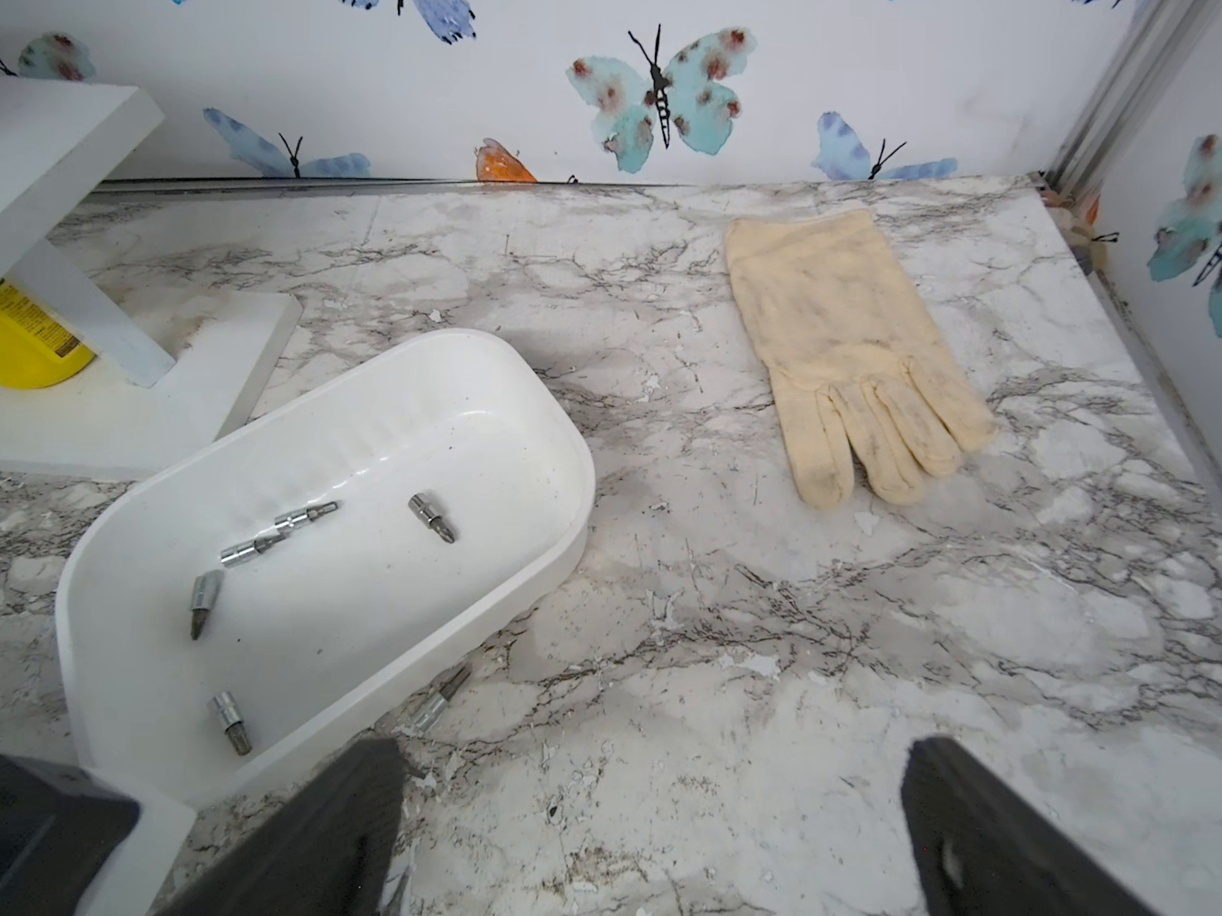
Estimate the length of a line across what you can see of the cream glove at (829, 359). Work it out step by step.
Real size ~ 12.8 cm
Opposite edges: (770, 379), (934, 325)
Apparent size = sqrt((934 - 770)**2 + (379 - 325)**2) = 173 px
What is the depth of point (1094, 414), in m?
0.372
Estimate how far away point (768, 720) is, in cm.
28.5
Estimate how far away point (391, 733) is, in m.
0.287
